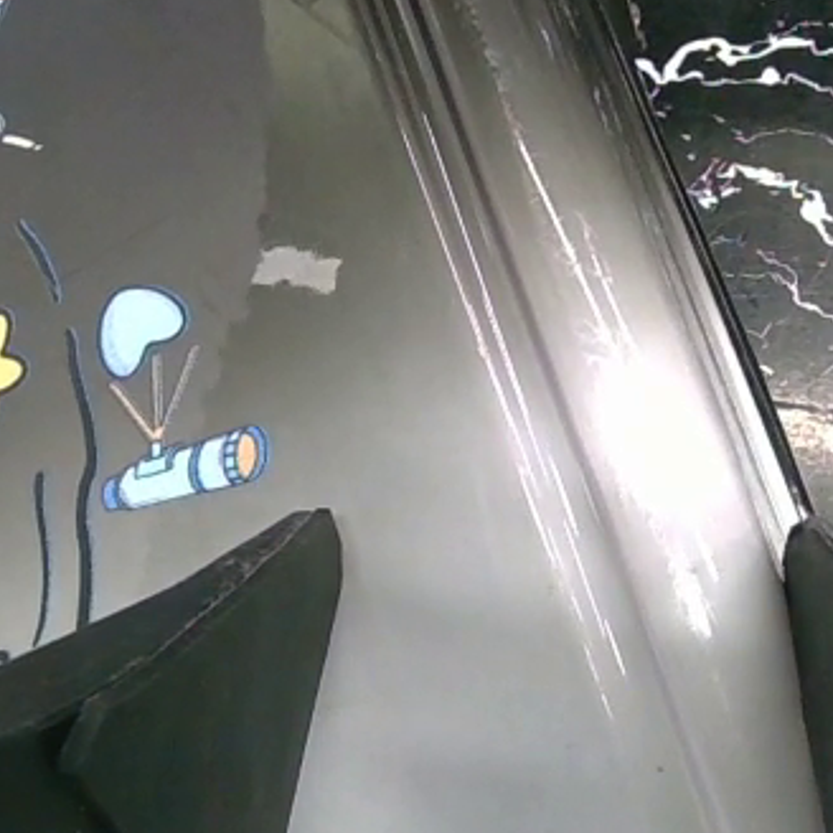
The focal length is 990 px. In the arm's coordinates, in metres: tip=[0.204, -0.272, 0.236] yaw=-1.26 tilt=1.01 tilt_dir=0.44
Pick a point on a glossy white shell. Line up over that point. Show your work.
Glossy white shell: pixel (516, 562)
Going straight down, the gripper lands at: (554, 543)
Offset right in the image ~ -0.004 m
Offset up in the image ~ -0.003 m
Image right, in the arm's axes = (cos(yaw), sin(yaw)) = (cos(-1.26), sin(-1.26)) = (0.306, -0.952)
Image up, in the arm's axes = (-sin(yaw), cos(yaw)) = (0.952, 0.306)
Move = offset right * image right + offset up * image up = -0.004 * (0.306, -0.952) + (-0.003) * (0.952, 0.306) = (-0.004, 0.003) m
Target = tip + move = (0.204, -0.272) + (-0.004, 0.003) = (0.200, -0.269) m
Distance to move = sqrt((-0.004)**2 + 0.003**2) = 0.005 m
Lined up before the move (within 0.02 m)? 0.005 < 0.02, so yes
